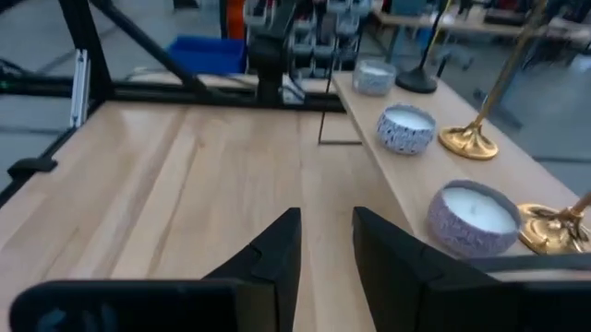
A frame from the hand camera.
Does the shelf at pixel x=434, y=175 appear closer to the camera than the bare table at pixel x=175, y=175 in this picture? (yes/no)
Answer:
Yes.
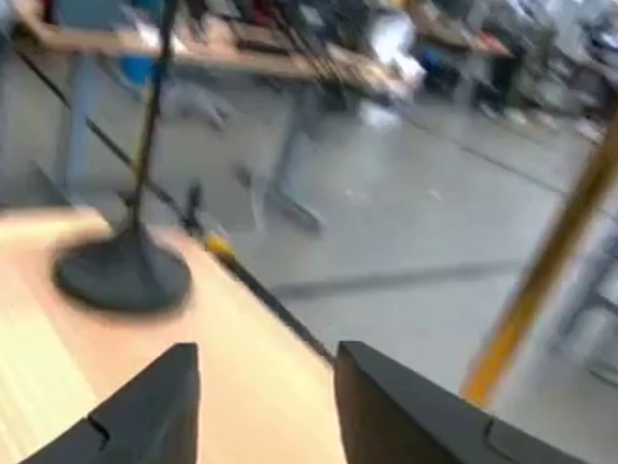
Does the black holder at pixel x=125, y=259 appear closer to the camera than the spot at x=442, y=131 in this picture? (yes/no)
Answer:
Yes.
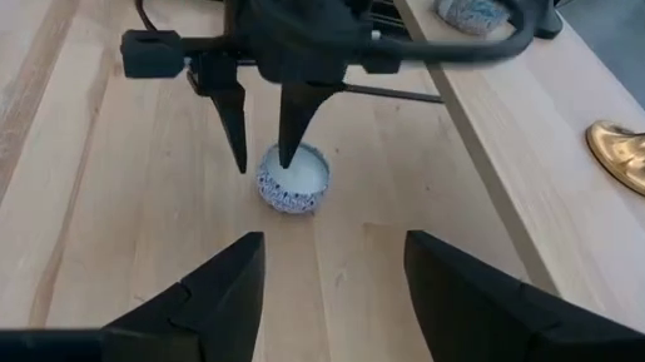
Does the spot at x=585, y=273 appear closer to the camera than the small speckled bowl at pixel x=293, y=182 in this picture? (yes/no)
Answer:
Yes.
